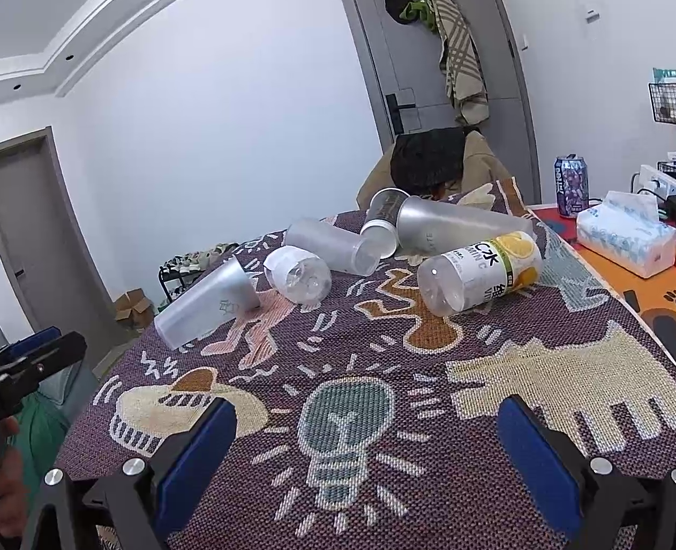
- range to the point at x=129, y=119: 1.836 m
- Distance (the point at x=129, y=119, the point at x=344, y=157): 1.618 m
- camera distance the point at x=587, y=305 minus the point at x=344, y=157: -1.570 m
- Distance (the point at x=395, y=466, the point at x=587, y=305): 0.252 m
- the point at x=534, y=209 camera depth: 0.583 m
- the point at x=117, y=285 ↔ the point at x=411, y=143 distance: 2.668 m
